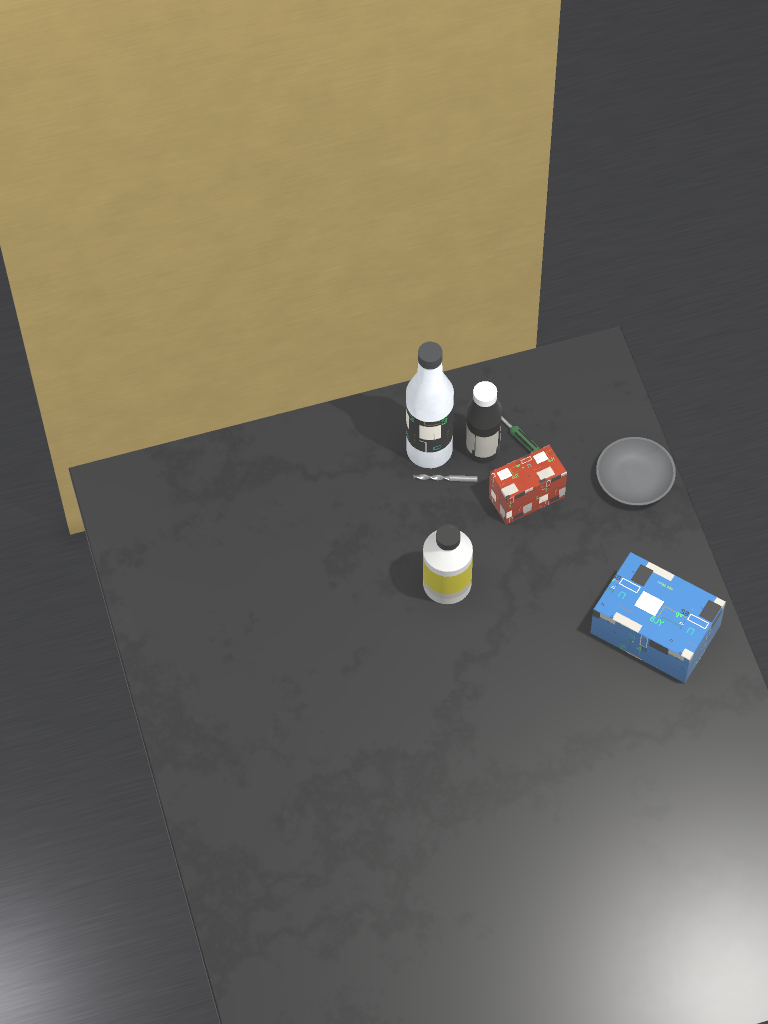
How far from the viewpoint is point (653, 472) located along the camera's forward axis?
3365 mm

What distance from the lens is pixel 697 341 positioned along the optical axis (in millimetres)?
4351

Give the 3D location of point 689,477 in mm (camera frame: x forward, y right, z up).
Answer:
(4222, 495, 56)

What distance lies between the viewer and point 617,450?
3.371m

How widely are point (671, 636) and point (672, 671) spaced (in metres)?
0.057

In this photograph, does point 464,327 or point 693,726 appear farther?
point 464,327

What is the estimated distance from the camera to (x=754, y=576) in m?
4.132

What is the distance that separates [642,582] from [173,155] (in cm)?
84.2

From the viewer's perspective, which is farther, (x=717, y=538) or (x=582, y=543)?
(x=717, y=538)

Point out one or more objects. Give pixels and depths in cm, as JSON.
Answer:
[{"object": "bottle", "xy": [447, 565], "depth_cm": 320.0}, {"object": "bowl", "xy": [635, 471], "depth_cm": 336.6}]

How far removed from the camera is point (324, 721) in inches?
126.05

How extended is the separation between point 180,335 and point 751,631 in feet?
3.351

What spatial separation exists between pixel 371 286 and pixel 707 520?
2.399 feet

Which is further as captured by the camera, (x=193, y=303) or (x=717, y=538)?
(x=717, y=538)

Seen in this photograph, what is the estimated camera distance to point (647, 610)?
319.8 centimetres

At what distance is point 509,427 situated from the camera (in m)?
3.398

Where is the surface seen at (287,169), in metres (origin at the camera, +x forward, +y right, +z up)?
(3.526, -0.131, 0.463)

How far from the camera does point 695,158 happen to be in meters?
4.537
